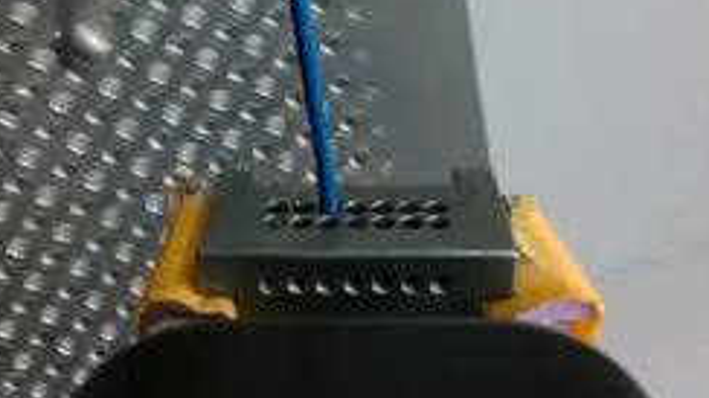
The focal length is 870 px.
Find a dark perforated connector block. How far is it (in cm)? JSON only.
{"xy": [411, 257], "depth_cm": 11.1}
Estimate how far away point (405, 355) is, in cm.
8.2
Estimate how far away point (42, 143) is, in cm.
35.7
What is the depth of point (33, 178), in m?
0.363
